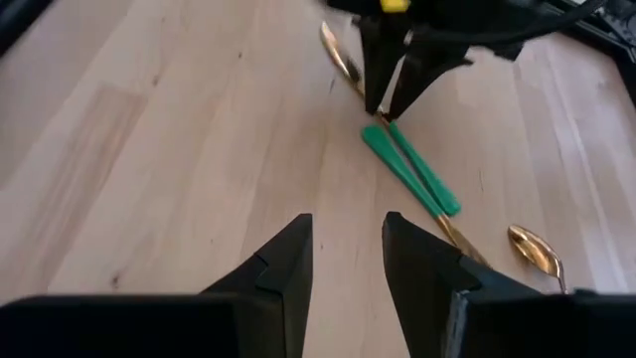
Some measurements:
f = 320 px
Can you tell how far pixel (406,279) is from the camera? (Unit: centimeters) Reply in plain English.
In this image, the depth of pixel (406,279) is roughly 8.5 cm.
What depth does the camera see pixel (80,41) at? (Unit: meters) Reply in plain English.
The estimated depth of pixel (80,41) from the camera is 0.243 m.
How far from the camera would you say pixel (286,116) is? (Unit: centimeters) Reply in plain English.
Pixel (286,116) has a depth from the camera of 27.3 cm.
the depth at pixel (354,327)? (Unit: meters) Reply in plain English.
Pixel (354,327) lies at roughly 0.217 m from the camera.
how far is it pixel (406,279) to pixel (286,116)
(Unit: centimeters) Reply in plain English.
The segment joining pixel (406,279) and pixel (286,116) has a length of 21.0 cm.
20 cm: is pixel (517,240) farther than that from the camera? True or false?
true
